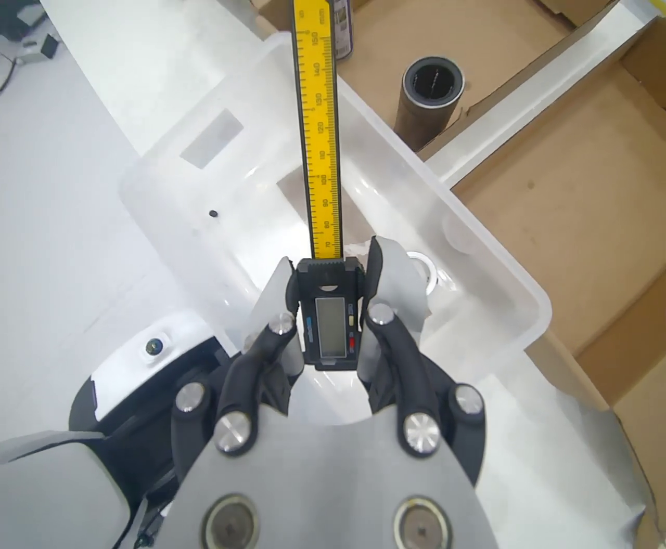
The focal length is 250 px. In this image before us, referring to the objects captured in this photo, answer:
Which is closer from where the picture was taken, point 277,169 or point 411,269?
point 411,269

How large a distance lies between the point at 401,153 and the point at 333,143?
0.092m

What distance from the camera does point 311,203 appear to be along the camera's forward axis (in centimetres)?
11.1

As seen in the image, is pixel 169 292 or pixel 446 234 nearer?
pixel 446 234

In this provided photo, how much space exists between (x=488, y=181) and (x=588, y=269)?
0.440 ft

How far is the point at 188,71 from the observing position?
30.8 cm

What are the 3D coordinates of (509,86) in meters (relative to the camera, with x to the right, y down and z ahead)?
(0.173, -0.175, 0.230)

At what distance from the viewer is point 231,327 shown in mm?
197

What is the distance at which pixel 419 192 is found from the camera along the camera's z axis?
19.2cm

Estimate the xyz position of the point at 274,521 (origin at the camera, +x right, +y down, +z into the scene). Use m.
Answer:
(-0.011, 0.049, 0.045)

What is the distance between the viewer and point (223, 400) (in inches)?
2.55

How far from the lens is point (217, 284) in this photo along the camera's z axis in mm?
282

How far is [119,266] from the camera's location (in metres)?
1.119

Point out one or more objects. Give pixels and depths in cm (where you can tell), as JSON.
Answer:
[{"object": "yellow digital caliper", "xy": [323, 130], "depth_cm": 9.9}, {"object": "clear plastic bin", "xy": [494, 245]}, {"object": "black metal cylinder", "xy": [430, 100], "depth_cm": 19.9}]

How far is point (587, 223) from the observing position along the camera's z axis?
0.791 feet

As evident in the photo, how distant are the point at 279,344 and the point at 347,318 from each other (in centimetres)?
5.0

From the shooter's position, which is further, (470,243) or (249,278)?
(249,278)

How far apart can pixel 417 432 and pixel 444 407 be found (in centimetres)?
1.8
